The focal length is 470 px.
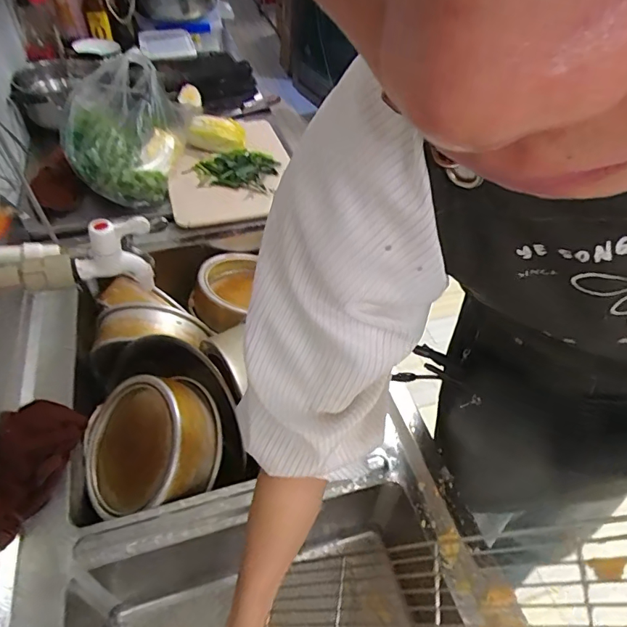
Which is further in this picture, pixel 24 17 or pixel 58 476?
pixel 24 17

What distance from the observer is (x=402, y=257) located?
27.7 cm

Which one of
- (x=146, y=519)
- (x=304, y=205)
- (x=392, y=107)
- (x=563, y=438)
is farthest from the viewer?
(x=146, y=519)

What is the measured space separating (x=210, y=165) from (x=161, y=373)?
1.643 ft

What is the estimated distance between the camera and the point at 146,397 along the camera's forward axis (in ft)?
2.167

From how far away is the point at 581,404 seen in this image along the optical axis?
48.7cm

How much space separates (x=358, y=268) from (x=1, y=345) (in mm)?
612

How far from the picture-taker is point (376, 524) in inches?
27.59

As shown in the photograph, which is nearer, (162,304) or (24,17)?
(162,304)

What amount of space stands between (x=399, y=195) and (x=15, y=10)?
133.7 centimetres

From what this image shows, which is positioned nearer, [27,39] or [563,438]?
[563,438]

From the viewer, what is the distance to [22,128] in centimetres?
100.9

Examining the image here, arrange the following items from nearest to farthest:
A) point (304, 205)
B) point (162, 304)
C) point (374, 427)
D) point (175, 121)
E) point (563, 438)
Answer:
point (304, 205) → point (374, 427) → point (563, 438) → point (162, 304) → point (175, 121)

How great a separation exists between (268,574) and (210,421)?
8.55 inches

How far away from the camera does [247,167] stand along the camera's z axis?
995mm

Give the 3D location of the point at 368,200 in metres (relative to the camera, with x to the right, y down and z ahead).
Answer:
(0.032, -0.065, 0.268)

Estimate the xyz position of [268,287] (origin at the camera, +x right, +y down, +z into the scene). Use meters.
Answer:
(-0.036, -0.020, 0.366)

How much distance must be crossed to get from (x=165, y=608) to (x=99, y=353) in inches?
15.53

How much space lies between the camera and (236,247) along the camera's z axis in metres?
0.952

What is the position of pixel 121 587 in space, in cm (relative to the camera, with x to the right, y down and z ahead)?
(-26.3, 37.5, 63.8)

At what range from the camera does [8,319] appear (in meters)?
0.693

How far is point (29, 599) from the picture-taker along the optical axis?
0.502 meters

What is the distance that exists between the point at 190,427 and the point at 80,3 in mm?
1294
